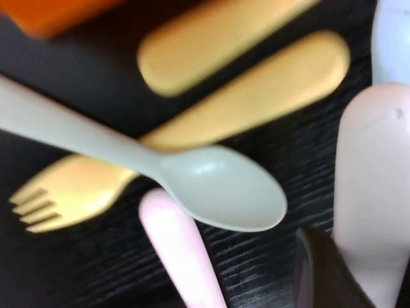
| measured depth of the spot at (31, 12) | 167mm |
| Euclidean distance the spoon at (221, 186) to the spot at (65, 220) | 77mm |
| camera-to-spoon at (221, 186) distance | 174mm |
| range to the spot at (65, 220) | 186mm |
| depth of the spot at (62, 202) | 184mm |
